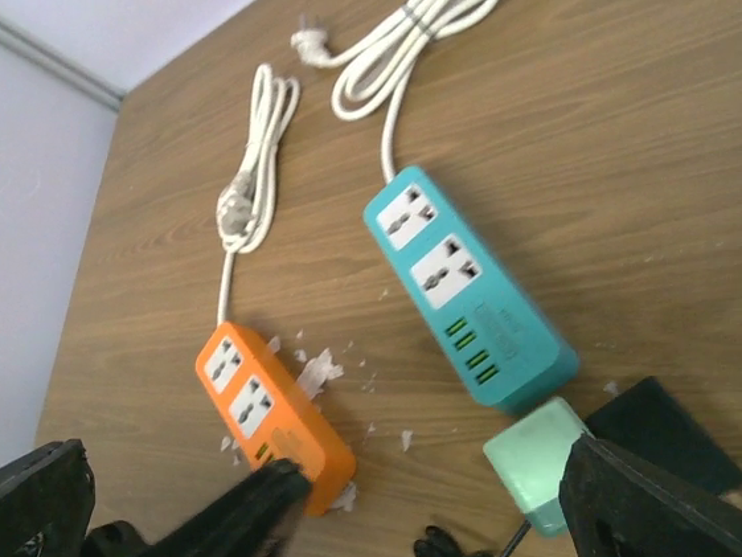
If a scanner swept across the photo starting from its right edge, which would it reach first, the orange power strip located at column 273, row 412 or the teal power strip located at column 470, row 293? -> The teal power strip
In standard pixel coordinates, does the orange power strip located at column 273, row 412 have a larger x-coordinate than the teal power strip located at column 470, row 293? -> No
